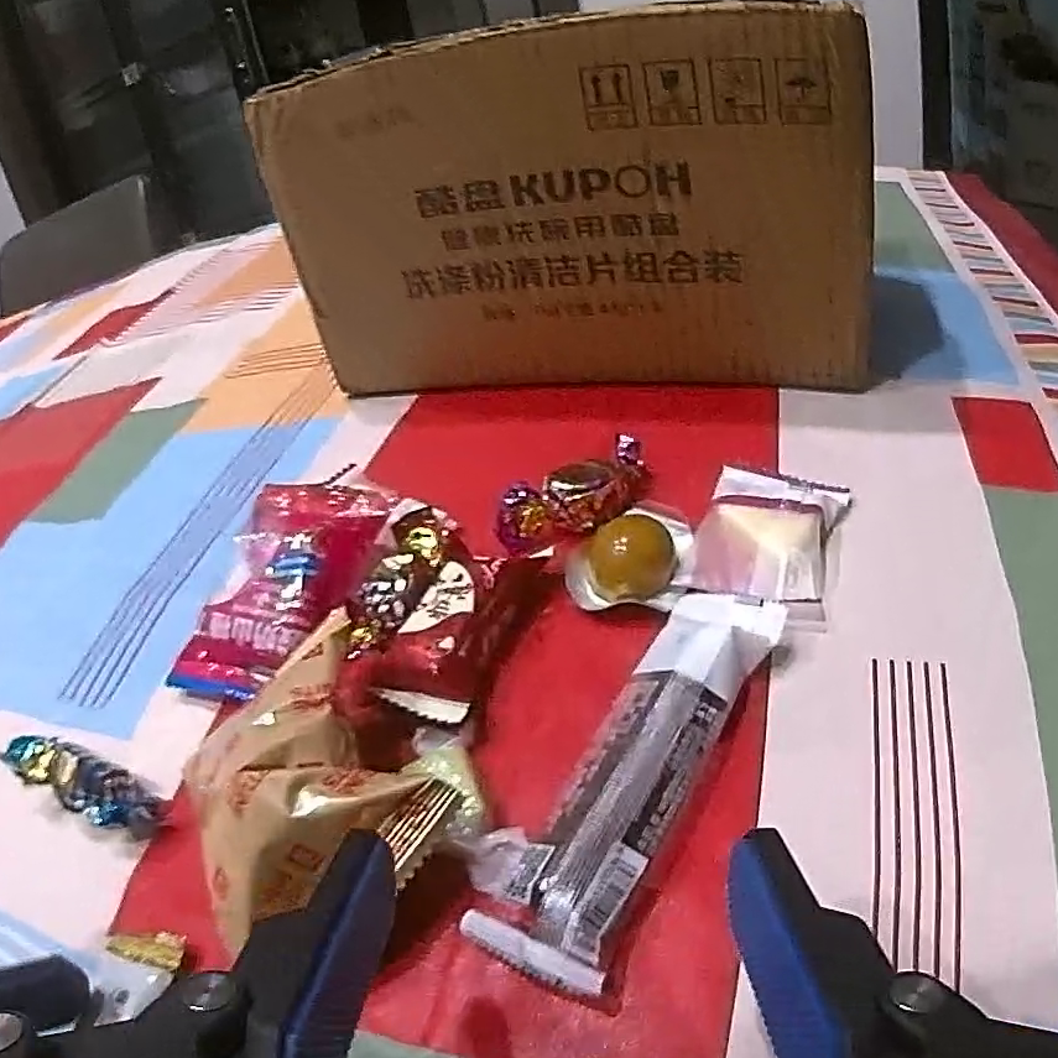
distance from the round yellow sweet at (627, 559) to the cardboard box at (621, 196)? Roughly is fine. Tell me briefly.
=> Roughly 5 inches.
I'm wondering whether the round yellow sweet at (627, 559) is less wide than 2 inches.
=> yes
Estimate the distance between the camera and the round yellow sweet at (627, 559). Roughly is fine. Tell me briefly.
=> It's roughly 8 inches from the lens.
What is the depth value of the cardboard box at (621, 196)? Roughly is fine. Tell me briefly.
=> The depth is 9 inches.
